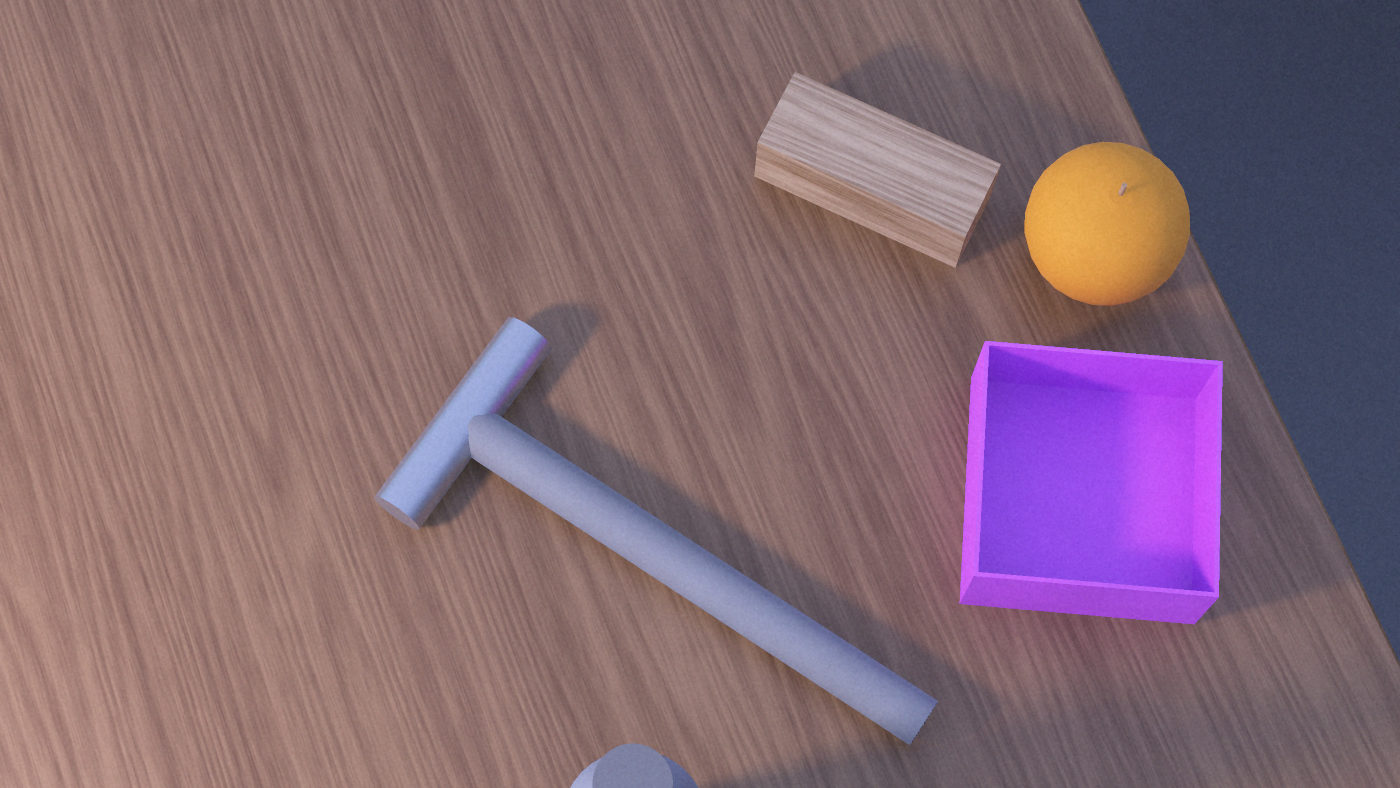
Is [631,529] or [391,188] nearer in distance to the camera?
[631,529]

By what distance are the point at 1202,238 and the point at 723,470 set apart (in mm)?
1034

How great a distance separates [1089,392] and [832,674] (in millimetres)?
197

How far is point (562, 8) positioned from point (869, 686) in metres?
0.39

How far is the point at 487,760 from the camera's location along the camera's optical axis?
1143 millimetres

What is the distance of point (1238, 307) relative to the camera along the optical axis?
2.10 meters

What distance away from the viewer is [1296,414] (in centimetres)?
206.7

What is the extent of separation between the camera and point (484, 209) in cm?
123.3

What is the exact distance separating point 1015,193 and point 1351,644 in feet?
0.91

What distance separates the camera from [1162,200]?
1.17m

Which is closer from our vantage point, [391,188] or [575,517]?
[575,517]

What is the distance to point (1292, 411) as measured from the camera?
206.8 centimetres

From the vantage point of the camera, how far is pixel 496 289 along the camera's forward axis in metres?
1.22

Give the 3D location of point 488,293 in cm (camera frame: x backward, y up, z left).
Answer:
(-121.8, 5.0, 10.5)

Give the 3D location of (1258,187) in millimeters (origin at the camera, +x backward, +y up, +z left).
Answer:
(-2135, 180, -488)

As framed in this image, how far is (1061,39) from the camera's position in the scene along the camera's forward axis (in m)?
1.27

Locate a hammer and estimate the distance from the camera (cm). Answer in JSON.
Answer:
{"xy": [628, 530], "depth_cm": 115.4}
